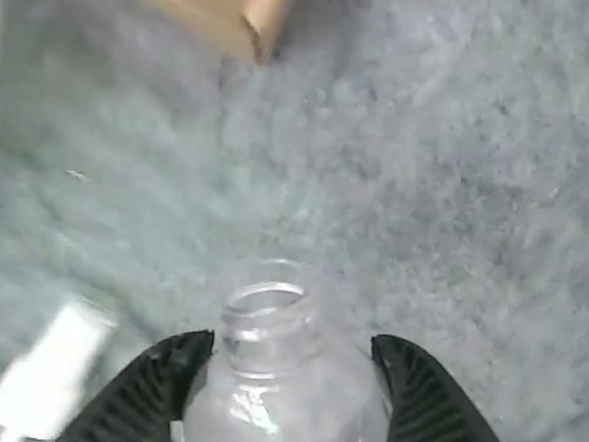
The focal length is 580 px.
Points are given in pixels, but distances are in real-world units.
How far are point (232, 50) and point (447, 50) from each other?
0.071m

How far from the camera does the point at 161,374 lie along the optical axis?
0.114 m

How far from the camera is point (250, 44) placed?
6.34 inches

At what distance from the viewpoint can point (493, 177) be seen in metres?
0.201

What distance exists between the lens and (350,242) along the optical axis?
204 millimetres

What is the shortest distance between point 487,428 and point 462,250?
11.5cm

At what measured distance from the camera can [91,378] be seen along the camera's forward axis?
206mm

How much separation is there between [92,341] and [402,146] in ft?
0.420

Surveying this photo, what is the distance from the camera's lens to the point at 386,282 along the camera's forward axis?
0.205 m

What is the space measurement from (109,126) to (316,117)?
0.069m

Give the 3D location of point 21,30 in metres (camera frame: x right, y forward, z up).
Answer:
(-0.088, 0.194, 0.061)

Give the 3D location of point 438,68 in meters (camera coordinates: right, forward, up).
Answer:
(0.049, 0.196, 0.051)

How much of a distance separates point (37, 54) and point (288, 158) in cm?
8.8

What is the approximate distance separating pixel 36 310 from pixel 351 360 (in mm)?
130

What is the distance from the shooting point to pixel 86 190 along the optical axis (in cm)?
20.0

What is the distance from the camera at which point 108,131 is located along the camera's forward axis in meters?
0.198

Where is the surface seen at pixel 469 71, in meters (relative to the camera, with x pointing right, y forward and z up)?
(0.059, 0.197, 0.050)

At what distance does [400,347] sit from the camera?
0.401 feet
